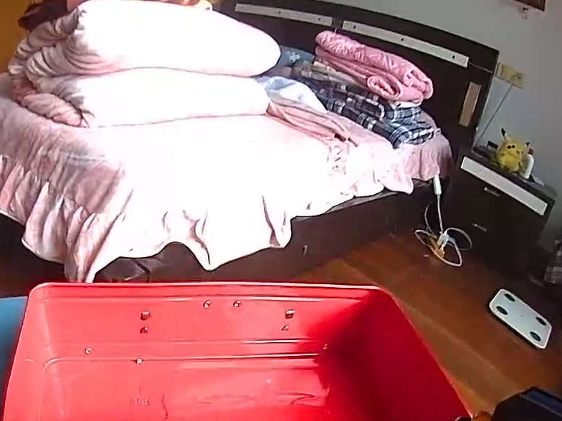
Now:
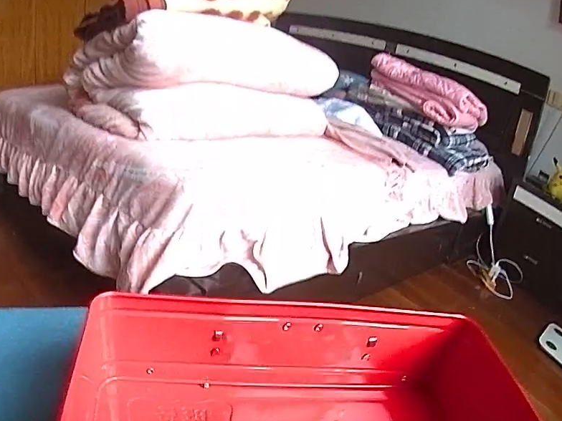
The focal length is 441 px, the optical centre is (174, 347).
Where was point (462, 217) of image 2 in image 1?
[407, 188]
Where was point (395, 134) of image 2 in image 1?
[339, 110]
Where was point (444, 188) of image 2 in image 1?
[389, 160]
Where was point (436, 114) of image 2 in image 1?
[380, 89]
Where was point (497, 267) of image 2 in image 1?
[446, 235]
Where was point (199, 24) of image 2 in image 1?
[140, 11]
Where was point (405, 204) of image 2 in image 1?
[348, 177]
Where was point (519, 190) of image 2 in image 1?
[466, 161]
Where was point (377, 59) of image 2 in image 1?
[321, 36]
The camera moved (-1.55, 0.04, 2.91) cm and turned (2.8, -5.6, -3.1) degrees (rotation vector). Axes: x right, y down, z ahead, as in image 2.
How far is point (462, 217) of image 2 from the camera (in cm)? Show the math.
Match in image 1: (407, 188)
Lens distortion: too large to triangulate
Estimated depth ≈ 140.3 cm
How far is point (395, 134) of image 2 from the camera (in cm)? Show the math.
Match in image 1: (339, 110)
Lens distortion: too large to triangulate
Estimated depth ≈ 135.5 cm
